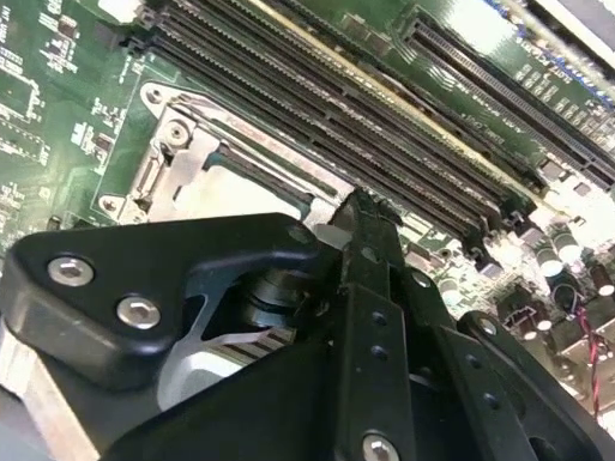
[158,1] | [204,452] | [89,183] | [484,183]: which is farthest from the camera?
[89,183]

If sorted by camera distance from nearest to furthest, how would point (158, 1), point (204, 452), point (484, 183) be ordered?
point (204, 452) → point (158, 1) → point (484, 183)

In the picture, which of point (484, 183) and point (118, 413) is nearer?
point (118, 413)

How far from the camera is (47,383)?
6.8 cm

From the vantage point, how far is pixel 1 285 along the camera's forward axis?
71mm

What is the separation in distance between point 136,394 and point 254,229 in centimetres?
4.4

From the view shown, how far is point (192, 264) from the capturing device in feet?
0.282

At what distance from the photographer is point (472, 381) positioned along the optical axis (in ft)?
0.270

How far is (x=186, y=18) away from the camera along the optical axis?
14.9 cm

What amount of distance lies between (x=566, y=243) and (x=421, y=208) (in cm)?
5.8

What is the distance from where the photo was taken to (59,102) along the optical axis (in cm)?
17.7

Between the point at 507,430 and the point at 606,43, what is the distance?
0.066 m

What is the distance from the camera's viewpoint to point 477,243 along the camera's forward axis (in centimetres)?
17.7

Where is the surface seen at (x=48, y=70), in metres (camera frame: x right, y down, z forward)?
(-0.089, -0.055, 0.170)

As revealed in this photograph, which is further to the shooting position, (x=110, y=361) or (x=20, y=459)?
(x=20, y=459)

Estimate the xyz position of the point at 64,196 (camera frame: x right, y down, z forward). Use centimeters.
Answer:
(-10.1, -1.4, 20.2)

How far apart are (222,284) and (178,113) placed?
0.092m

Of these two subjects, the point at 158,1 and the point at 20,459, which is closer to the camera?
the point at 158,1

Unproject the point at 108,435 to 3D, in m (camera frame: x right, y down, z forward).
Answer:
(-0.026, 0.027, 0.063)

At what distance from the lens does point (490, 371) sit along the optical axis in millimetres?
87

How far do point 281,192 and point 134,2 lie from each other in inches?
3.05

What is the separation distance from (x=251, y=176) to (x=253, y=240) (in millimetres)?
82

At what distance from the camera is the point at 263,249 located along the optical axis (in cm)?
10.0
